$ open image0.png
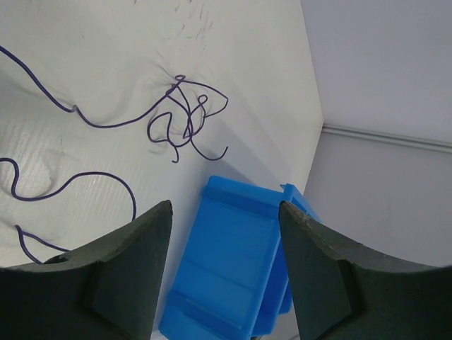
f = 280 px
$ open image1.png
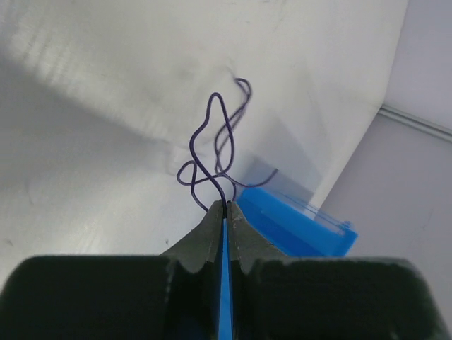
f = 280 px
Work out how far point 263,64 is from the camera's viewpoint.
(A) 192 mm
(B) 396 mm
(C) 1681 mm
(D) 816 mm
A

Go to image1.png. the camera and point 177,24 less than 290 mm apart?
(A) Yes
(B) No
A

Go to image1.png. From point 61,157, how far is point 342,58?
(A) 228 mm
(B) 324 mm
B

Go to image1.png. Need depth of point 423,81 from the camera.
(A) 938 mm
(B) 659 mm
B

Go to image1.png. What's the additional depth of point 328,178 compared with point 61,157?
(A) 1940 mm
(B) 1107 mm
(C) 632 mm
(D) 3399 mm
C

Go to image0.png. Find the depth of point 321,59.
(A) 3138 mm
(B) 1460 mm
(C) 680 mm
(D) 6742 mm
C

